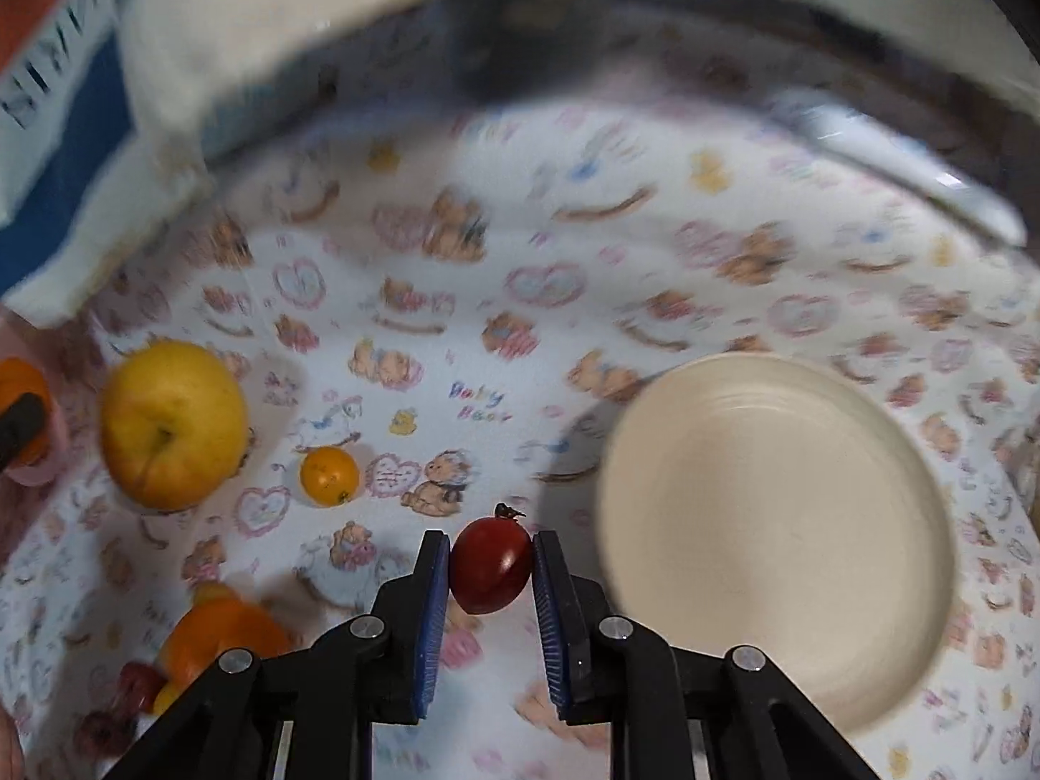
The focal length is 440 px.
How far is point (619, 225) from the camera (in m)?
0.159
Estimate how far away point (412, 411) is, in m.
0.239
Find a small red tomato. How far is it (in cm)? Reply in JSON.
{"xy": [492, 559], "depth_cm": 11.4}
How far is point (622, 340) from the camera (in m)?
0.221
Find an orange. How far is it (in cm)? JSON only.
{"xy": [329, 475], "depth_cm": 19.0}
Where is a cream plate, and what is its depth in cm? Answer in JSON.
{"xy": [767, 510], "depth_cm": 16.9}
